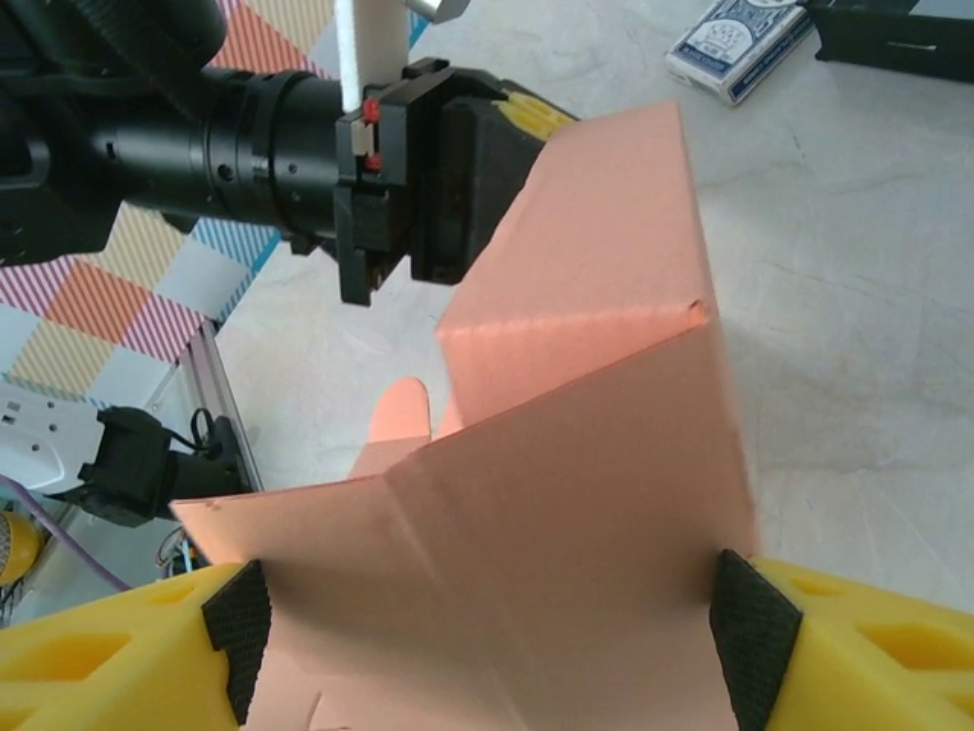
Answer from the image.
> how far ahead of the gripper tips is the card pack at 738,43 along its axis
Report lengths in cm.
33.6 cm
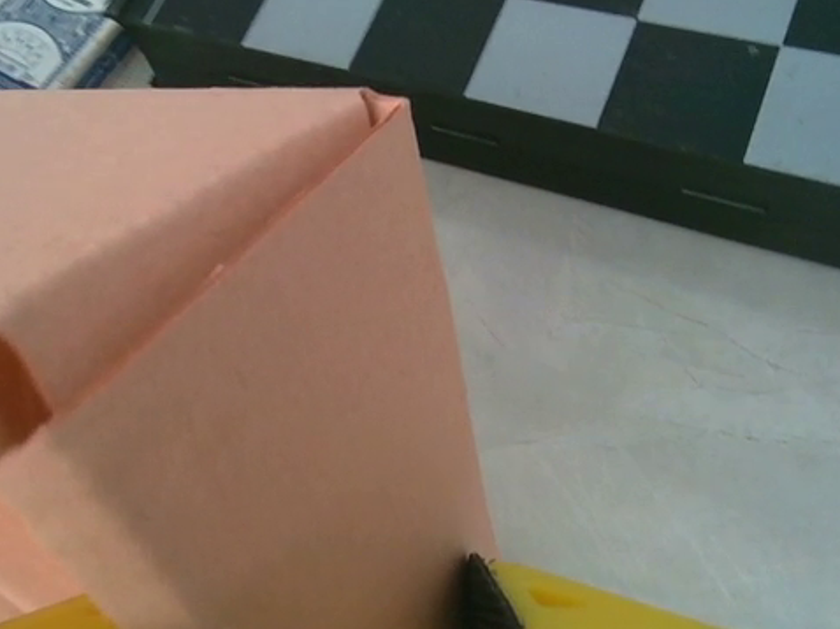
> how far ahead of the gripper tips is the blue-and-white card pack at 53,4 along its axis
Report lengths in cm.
25.4 cm
